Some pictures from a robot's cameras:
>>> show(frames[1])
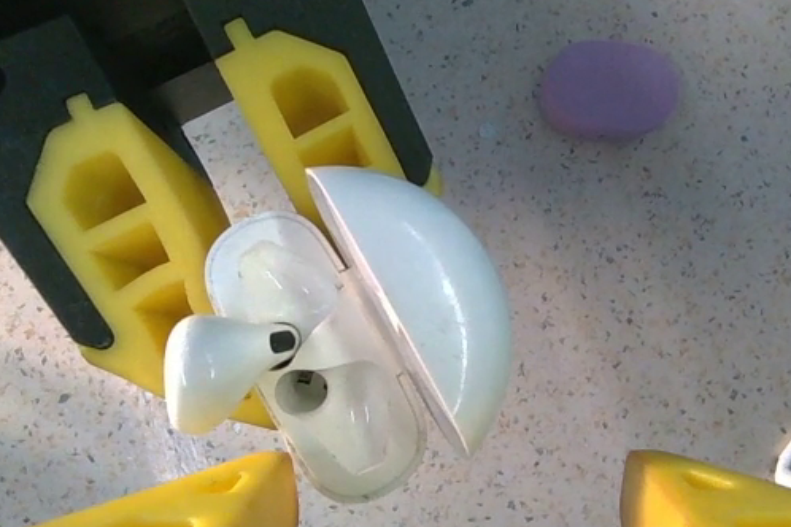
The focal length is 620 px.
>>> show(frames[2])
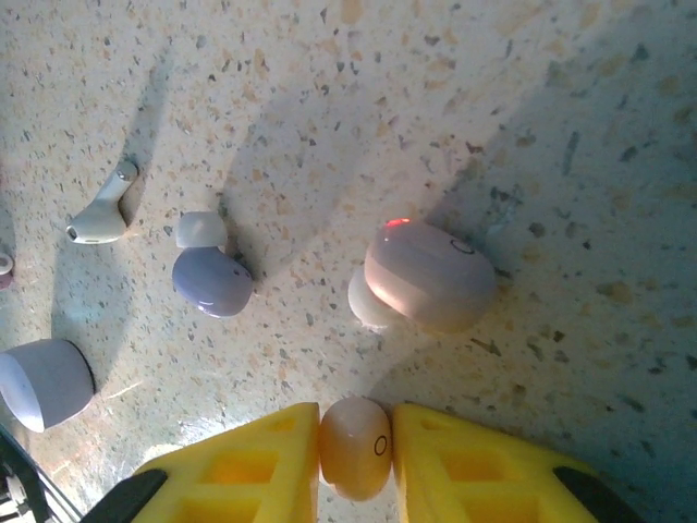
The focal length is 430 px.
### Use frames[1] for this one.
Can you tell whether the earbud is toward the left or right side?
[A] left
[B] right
[A]

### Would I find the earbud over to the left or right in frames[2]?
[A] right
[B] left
[B]

